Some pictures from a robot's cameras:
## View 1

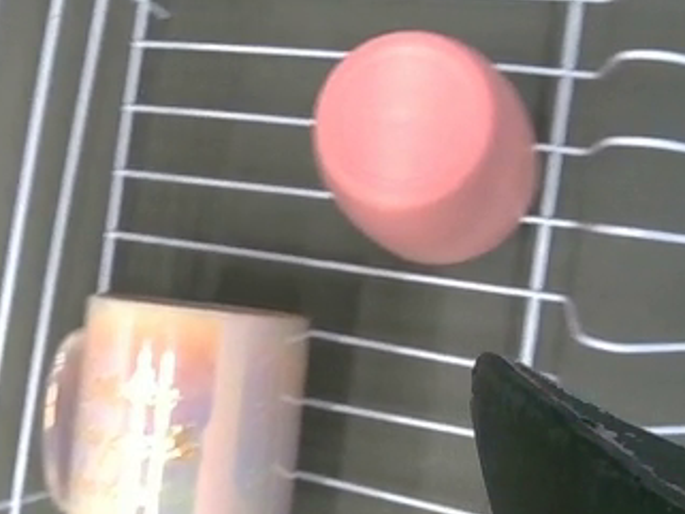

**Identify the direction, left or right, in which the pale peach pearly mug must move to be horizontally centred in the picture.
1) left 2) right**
2

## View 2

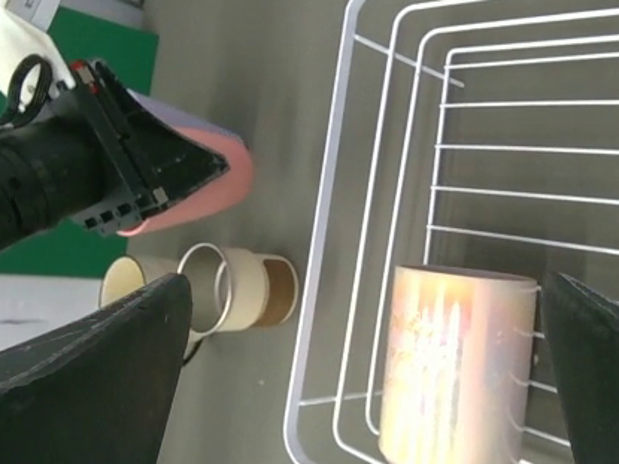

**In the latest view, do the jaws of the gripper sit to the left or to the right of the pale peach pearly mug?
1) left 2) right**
1

